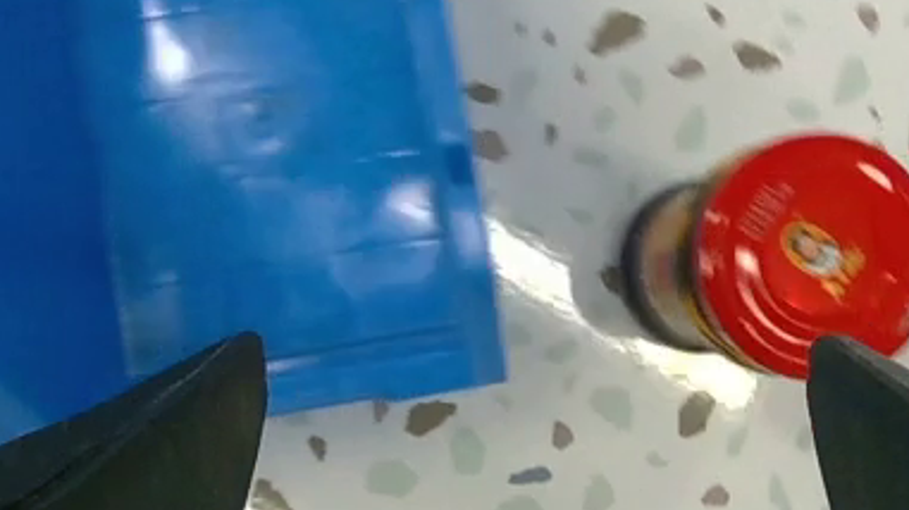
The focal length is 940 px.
Estimate the straight-line distance from the gripper tips to the blue bin seen at x=120, y=110. 27.0 cm
